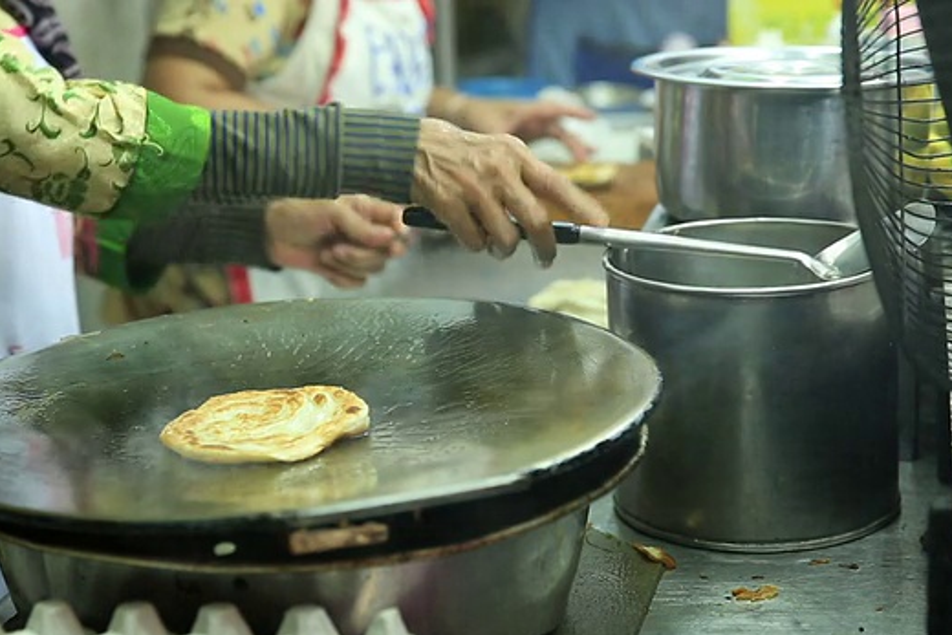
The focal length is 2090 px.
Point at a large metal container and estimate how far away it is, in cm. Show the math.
Position in the image: (758, 392)
Edges: (711, 224), (799, 546)
Size in the image = sqrt((799 - 711)^2 + (546 - 224)^2) = 334 px
Actual size: about 29.8 cm
Distance from the camera = focal length * actual size / size in the image = 2090 * 29.8 / 334 = 186.5 cm
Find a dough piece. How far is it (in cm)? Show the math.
Position in the image: (268, 425)
Edges: (160, 438), (368, 412)
Size in the image = sqrt((368 - 160)^2 + (438 - 412)^2) = 210 px
Actual size: about 16.0 cm
Distance from the camera = focal length * actual size / size in the image = 2090 * 16.0 / 210 = 159.2 cm
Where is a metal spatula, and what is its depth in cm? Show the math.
Position in the image: (672, 244)
Edges: (405, 218), (855, 255)
Size in the image = sqrt((855 - 405)^2 + (255 - 218)^2) = 452 px
Actual size: about 41.5 cm
Distance from the camera = focal length * actual size / size in the image = 2090 * 41.5 / 452 = 191.9 cm
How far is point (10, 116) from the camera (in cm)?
177.8
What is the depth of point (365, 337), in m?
1.81
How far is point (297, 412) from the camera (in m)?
1.61
